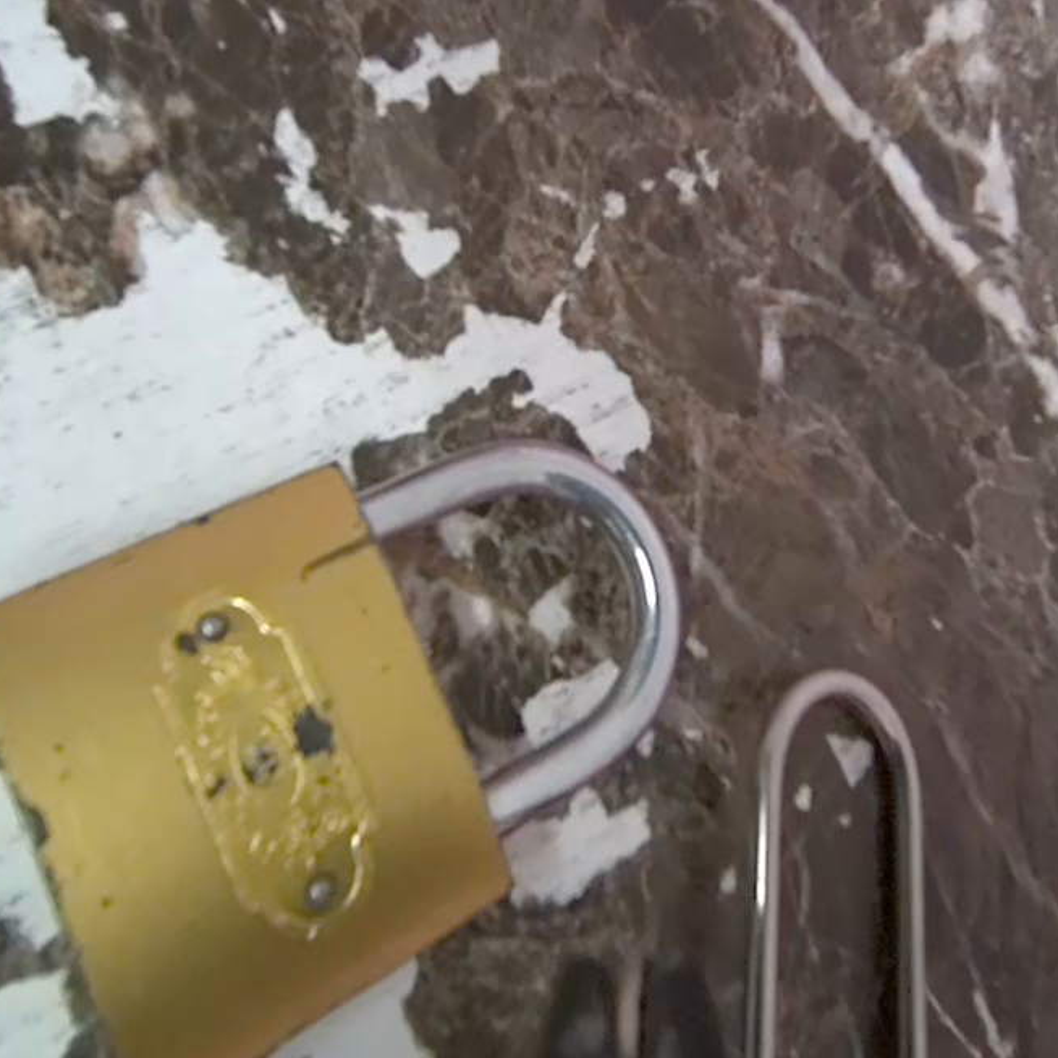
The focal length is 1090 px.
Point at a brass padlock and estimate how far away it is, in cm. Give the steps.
Position in the image: (212, 704)
Endpoints: (48, 873), (680, 609)
Apparent span = √((680 − 48)² + (873 − 609)²) = 685 px
Real span ≈ 7.0 cm
Depth = focal length × real span ÷ apparent span = 1090 × 7.0 ÷ 685 = 11.1 cm
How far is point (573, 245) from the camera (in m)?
0.15
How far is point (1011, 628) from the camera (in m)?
0.17
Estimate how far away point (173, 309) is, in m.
0.13
